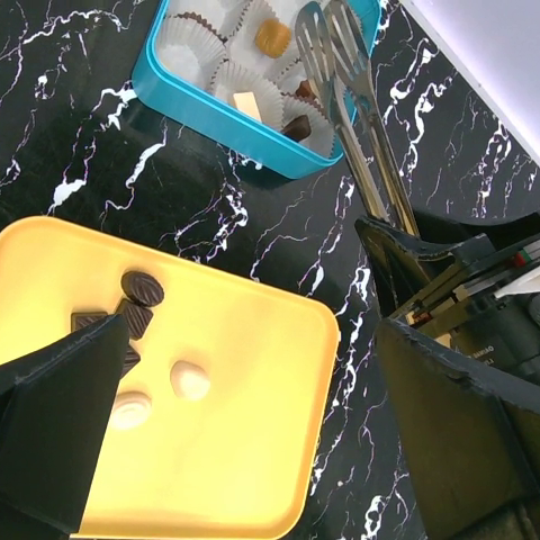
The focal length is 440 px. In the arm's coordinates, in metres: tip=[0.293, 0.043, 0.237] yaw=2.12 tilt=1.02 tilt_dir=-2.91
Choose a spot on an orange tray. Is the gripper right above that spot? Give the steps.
Orange tray: pixel (255, 450)
Going straight down, the gripper lands at: (122, 316)
Error right in the image ≈ 0.123 m
Error up in the image ≈ -0.121 m
Image right, in the arm's axes = (cos(yaw), sin(yaw)) = (cos(2.12), sin(2.12)) = (-0.522, 0.853)
Image up, in the arm's axes = (-sin(yaw), cos(yaw)) = (-0.853, -0.522)
Move = error right × image right + error up × image up = 0.123 × (-0.522, 0.853) + (-0.121) × (-0.853, -0.522) = (0.039, 0.168) m
Target = tip + move = (0.293, 0.043) + (0.039, 0.168) = (0.332, 0.211) m
Distance to move = √(0.039² + 0.168²) = 0.172 m
Lined up (within 0.02 m)? 0.172 ≥ 0.02, so no
